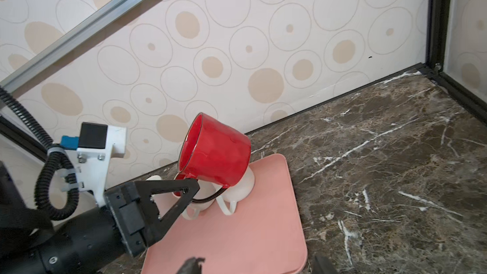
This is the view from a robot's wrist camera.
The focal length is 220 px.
What sideways direction in this view does the white mug @ (239, 192) need to be moved for it to be in line with the gripper?
Answer:
right
Looking at this image, if the gripper moves 250 mm forward, will the fingertips travel beyond the white mug @ (239, 192)?
Answer:
no
Hey, the place where the white mug @ (239, 192) is: how would the red mug @ (215, 152) have to move to get there, in the camera's left/right, up/down and forward/back?
Answer:
17 mm right, then 97 mm down, then 213 mm forward
